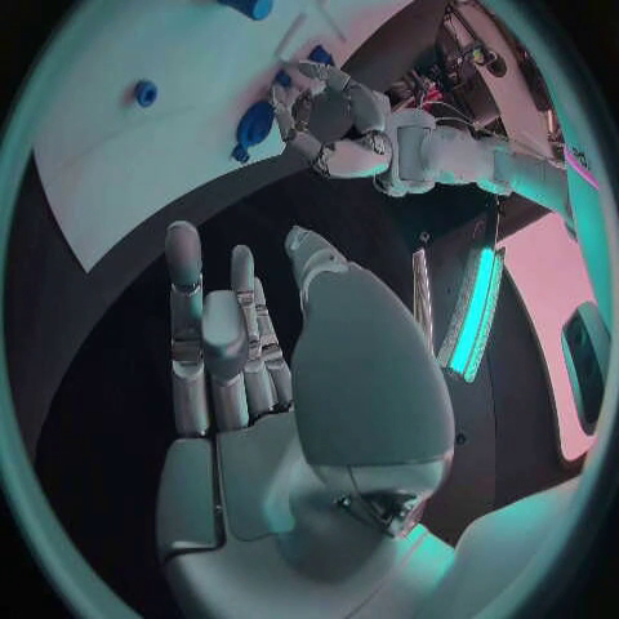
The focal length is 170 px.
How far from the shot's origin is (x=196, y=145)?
13.9 cm

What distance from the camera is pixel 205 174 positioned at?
0.192 m

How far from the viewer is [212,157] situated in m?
0.178

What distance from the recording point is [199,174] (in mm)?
181

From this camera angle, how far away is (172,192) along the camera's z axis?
16.0 centimetres

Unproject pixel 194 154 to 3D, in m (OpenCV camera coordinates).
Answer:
(-0.129, -0.143, 0.147)

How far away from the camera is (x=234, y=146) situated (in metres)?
0.195

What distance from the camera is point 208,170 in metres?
0.191

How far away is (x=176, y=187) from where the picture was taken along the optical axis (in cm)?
16.0

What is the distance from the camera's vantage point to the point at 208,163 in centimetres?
17.9
